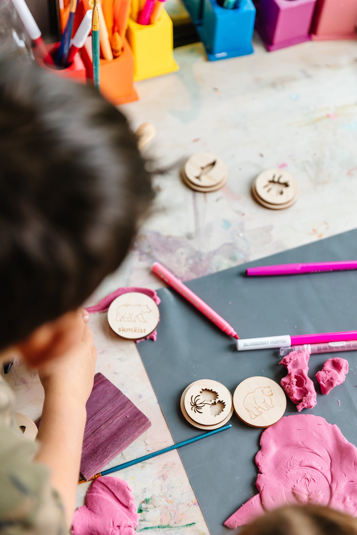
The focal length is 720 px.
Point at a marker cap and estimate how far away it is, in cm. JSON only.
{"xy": [264, 342], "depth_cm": 83.5}
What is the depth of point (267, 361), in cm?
83.3
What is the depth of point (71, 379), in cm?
74.6
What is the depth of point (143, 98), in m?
1.05
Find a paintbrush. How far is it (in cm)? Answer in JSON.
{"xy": [154, 453], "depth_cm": 76.8}
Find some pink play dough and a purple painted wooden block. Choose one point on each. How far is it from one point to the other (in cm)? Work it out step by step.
Pink play dough: at (298, 380), depth ≈ 81.4 cm
Purple painted wooden block: at (108, 426), depth ≈ 77.9 cm
Offset across the image ≈ 21.5 cm
Depth offset = 81.4 − 77.9 = 3.5 cm
Distance = √(offset across the image² + depth offset²) = √(21.5² + 3.5²) = 21.8 cm
